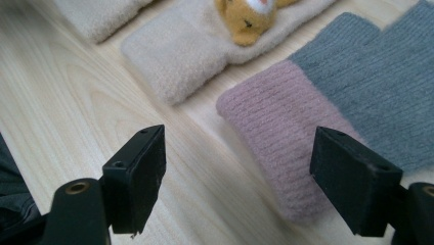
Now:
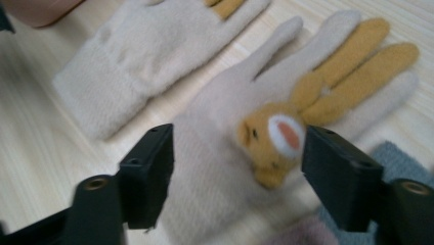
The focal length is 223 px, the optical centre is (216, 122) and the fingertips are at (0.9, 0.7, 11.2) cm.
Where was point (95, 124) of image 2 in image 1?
[90, 22]
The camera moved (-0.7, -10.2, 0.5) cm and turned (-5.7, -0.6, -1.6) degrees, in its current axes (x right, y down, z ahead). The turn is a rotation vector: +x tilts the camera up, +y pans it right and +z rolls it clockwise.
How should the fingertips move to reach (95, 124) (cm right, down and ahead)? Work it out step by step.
Same point in image 1: (90, 22)
Lens distortion: small
Corrected for the turn = (90, 22) rotated by (5.7, 0.6, 1.6) degrees = (90, -9)
Shift in y = -9 - 124 = -133 px
Pixels from centre = -9 - 122 = -131 px
Depth = (focal length * move down - pixels from centre * move ahead) / shift = (223 * (-10.2) - (-131) * 0.5) / (-133) = (-2274.6 - (-65.5)) / (-133) = -2209.1 / (-133) = 16.6 cm
Right of the camera = (x - centre x) * depth / focal length = (95 - 216) * 16.6 / 223 = -9.0 cm
Down from the camera = (y - centre y) * depth / focal length = (124 - 122) * 16.6 / 223 = 0.1 cm
From the fingertips = (right, down, depth) - fingertips = (-9.0, 0.1, 16.6) - (0.9, 0.7, 11.2) = (-9.9, -0.6, 5.4) cm
If I closed now, would that point be between the fingertips? no
